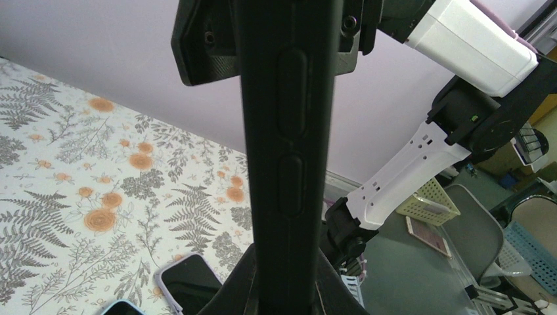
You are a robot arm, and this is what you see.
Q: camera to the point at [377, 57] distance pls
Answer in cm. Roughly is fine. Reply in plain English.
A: The point at [377, 57] has a depth from the camera of 66 centimetres.
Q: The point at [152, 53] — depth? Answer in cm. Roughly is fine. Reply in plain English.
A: In this image, the depth of the point at [152, 53] is roughly 63 centimetres.
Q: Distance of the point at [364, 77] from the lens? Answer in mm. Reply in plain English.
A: Looking through the camera, the point at [364, 77] is about 686 millimetres away.
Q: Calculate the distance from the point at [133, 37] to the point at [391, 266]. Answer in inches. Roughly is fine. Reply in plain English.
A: The distance separating the point at [133, 37] and the point at [391, 266] is roughly 31 inches.
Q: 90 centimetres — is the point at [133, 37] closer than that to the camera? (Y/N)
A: Y
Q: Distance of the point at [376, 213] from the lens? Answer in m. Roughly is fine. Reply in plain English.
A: The distance between the lens and the point at [376, 213] is 0.46 metres.
